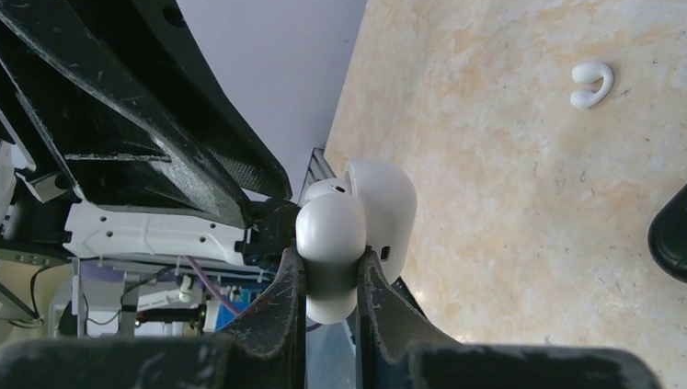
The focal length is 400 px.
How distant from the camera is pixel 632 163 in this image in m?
0.217

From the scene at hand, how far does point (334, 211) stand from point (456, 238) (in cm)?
25.0

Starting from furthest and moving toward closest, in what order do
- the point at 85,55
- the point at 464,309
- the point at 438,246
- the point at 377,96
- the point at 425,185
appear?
1. the point at 377,96
2. the point at 425,185
3. the point at 438,246
4. the point at 464,309
5. the point at 85,55

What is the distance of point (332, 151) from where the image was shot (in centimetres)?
70.9

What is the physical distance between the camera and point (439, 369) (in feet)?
0.106

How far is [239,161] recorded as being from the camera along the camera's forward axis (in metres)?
0.147

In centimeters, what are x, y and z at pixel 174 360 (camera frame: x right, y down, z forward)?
(-1.4, 1.4, 3.3)

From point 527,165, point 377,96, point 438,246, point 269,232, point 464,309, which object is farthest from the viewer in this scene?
point 377,96

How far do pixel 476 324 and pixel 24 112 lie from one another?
1.006 ft

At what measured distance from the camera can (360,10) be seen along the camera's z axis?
706mm

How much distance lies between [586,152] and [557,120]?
34 millimetres

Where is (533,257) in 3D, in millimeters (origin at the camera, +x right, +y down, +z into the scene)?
(131, 43, 269)

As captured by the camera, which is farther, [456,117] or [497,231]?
[456,117]

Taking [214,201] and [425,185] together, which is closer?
[214,201]

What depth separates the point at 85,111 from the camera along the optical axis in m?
0.153

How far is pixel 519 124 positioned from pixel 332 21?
500 mm

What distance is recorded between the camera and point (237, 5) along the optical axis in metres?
0.660

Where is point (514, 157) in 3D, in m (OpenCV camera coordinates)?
(0.130, -0.028, 0.301)

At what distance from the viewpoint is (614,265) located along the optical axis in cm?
21.7

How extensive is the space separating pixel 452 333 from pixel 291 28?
1.877 ft

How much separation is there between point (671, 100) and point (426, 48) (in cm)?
28.6

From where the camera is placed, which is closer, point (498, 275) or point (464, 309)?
point (498, 275)

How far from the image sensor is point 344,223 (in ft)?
0.404
